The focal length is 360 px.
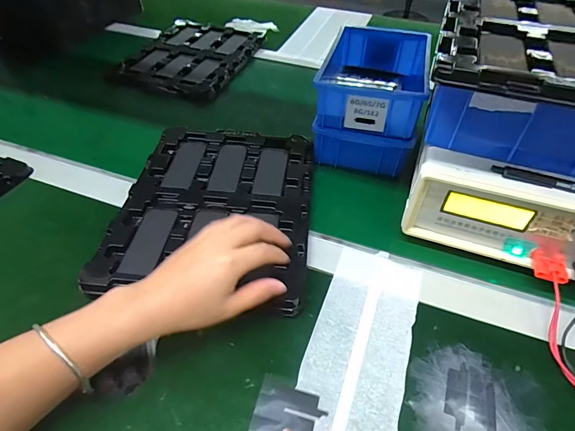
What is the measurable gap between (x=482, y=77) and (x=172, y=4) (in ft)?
2.97

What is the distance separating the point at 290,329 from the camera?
13.55 inches

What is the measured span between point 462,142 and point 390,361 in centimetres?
22.2

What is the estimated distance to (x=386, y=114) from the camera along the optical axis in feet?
1.42

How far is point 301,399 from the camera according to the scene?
303mm

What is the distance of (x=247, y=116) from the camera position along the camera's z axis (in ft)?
1.93

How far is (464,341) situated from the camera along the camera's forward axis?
338 millimetres

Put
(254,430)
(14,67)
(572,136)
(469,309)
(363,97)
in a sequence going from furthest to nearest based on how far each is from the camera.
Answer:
(14,67) → (363,97) → (469,309) → (572,136) → (254,430)

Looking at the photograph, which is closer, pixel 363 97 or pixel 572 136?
pixel 572 136

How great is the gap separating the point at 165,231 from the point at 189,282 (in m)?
0.14

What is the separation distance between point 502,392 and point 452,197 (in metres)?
0.18

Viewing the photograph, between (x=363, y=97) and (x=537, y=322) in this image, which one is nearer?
(x=537, y=322)

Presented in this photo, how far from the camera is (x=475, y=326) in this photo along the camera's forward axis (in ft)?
1.14

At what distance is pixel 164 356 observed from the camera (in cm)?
32.7

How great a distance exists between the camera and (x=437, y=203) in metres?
0.38

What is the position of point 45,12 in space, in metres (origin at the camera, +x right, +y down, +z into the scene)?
(-0.490, -0.411, 0.731)

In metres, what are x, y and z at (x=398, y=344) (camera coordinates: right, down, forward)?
(0.103, 0.120, 0.336)

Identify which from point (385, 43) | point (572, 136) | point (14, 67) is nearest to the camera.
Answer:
point (572, 136)

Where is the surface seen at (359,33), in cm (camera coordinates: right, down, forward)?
(11.0, -27.7, 54.9)

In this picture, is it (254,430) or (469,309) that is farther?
(469,309)

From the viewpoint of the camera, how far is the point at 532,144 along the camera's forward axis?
33.7cm

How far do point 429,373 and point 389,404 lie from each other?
4.7 centimetres

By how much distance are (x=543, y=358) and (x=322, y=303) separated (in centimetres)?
20.3
